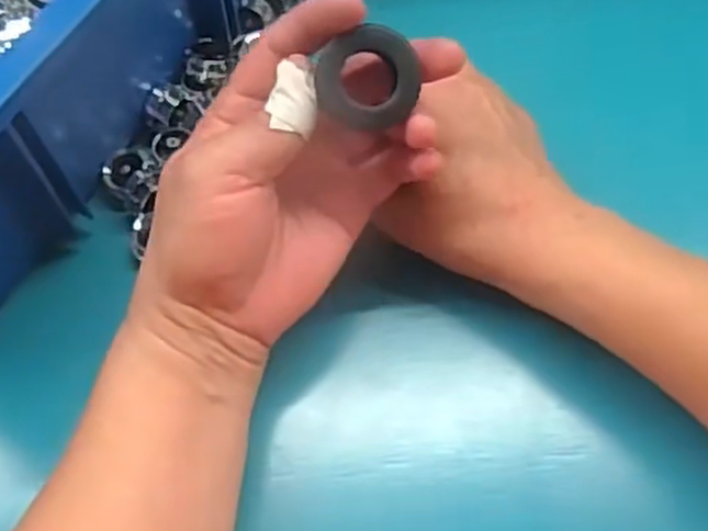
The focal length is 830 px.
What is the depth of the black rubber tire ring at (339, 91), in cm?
29.8
